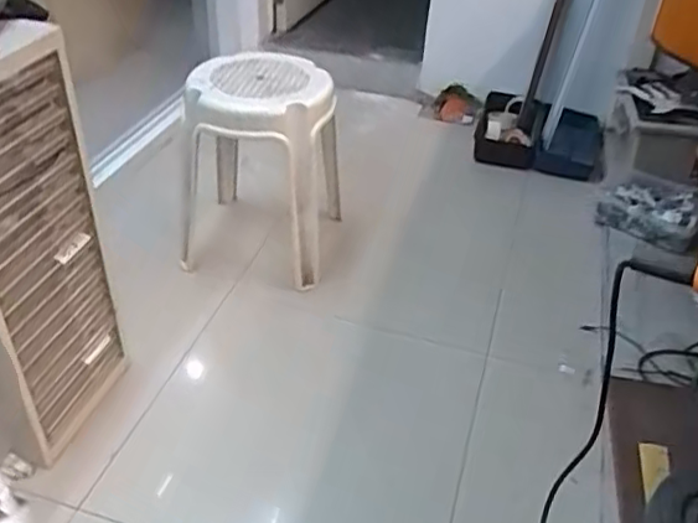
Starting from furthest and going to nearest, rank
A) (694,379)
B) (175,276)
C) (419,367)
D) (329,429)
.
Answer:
(329,429) → (419,367) → (175,276) → (694,379)

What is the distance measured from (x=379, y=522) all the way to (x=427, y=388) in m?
0.505

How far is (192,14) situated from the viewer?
2501mm

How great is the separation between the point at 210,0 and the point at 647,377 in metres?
1.687

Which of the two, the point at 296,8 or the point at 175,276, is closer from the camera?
the point at 175,276

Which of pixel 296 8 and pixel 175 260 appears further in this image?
pixel 296 8

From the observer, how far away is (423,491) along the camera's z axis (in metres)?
2.001

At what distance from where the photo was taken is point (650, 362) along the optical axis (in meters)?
1.518

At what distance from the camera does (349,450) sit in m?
2.075

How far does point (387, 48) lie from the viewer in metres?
2.525

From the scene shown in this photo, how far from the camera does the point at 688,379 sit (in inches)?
60.03

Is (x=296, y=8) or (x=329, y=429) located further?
(x=296, y=8)

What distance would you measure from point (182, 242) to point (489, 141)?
113.4cm

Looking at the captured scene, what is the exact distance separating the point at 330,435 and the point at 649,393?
98.1 cm

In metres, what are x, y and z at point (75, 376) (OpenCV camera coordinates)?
(-0.502, 0.210, 1.289)

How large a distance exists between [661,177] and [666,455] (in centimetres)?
107.8

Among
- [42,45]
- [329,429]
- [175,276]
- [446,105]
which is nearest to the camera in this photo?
[42,45]

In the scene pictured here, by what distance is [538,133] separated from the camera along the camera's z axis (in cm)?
247.0

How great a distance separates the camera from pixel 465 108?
2.431 m

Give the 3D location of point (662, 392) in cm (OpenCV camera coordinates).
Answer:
(61.1, 25.5, 138.4)

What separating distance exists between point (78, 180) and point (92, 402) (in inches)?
18.50

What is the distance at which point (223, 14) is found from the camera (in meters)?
2.244

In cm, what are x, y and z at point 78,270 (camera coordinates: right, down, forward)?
(-45.6, 1.6, 118.7)
